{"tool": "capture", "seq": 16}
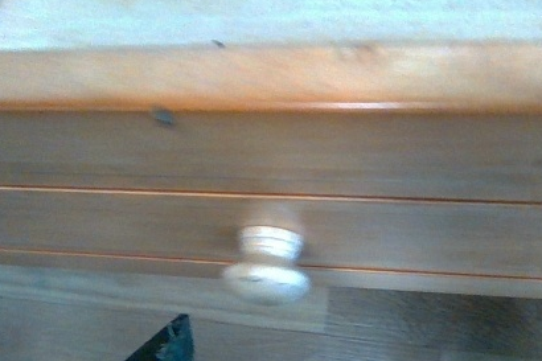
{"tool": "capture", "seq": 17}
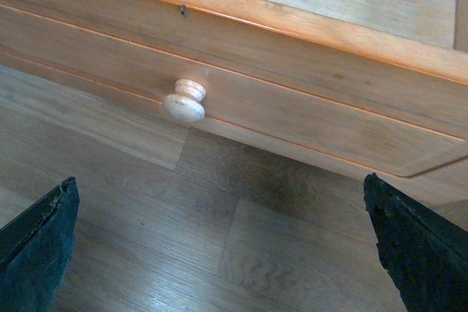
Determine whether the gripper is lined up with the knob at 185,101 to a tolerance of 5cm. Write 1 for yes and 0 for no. 1
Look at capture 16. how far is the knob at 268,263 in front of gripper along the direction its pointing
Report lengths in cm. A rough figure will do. 4
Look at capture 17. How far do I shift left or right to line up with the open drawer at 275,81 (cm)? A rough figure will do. 3 right
